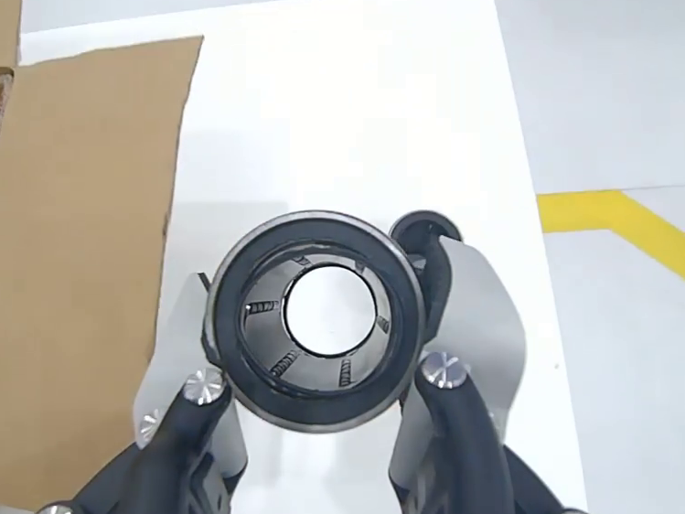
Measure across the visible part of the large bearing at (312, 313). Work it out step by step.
Real size ≈ 5.2 cm
Endpoints: (259, 226), (375, 416)
Size in the image = sqrt((375 - 259)^2 + (416 - 226)^2) = 223 px
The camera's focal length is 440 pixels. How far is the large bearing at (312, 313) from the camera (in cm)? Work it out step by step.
Distance from the camera = focal length * real size / size in the image = 440 * 5.2 / 223 = 10.3 cm
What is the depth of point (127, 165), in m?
0.20
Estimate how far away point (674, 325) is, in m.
0.89
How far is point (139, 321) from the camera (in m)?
0.18
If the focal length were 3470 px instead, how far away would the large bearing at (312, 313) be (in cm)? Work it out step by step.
Distance from the camera = focal length * real size / size in the image = 3470 * 5.2 / 223 = 80.9 cm
